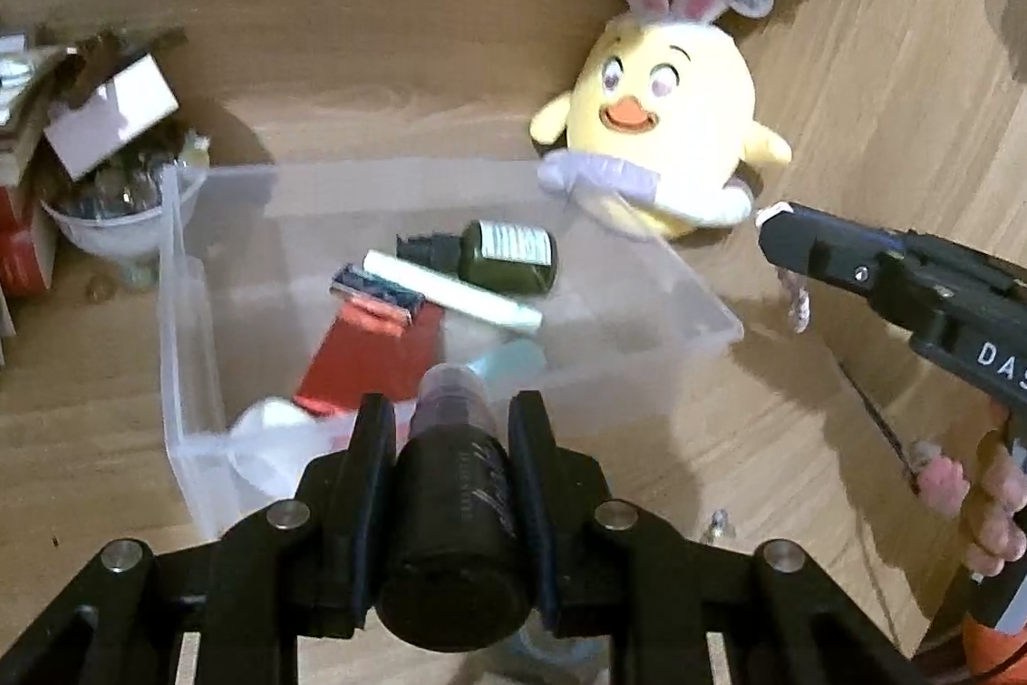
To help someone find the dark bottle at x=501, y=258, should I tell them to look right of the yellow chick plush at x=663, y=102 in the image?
No
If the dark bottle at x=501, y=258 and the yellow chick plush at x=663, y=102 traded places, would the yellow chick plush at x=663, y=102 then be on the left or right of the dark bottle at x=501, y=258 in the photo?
Left
